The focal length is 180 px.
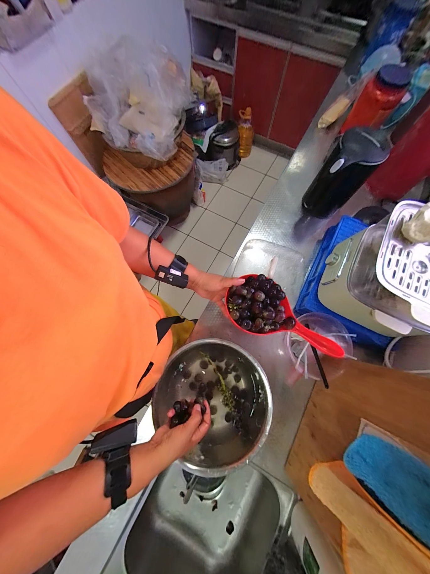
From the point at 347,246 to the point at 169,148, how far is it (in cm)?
94.5

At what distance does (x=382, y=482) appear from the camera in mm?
281

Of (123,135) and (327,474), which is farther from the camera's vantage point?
(123,135)

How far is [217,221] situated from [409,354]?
1532mm

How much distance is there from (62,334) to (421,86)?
137.4 centimetres

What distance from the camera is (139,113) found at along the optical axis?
3.048 ft

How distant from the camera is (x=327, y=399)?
0.47m

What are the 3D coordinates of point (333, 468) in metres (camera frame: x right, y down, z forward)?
(0.236, 0.361, 0.363)

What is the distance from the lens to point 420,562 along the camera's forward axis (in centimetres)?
21.6

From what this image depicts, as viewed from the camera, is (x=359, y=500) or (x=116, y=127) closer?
(x=359, y=500)

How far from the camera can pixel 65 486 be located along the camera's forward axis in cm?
25.8

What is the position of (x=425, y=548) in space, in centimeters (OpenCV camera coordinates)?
(25.7, 31.9, 22.2)

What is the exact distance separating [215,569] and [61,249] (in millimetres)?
933

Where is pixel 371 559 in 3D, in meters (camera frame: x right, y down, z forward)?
(0.241, 0.417, 0.279)

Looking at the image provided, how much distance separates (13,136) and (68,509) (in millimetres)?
433

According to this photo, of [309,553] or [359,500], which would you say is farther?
[309,553]

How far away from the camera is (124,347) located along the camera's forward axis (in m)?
0.25

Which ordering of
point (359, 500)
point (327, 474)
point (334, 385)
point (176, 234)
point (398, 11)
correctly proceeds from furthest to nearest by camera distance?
point (176, 234)
point (398, 11)
point (334, 385)
point (327, 474)
point (359, 500)

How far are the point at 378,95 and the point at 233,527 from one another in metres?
1.48

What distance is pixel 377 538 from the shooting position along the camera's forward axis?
0.25 meters

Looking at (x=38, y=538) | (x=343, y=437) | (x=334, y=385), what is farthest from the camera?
(x=334, y=385)

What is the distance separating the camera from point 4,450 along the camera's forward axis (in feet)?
0.49

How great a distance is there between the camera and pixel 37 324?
0.527 ft
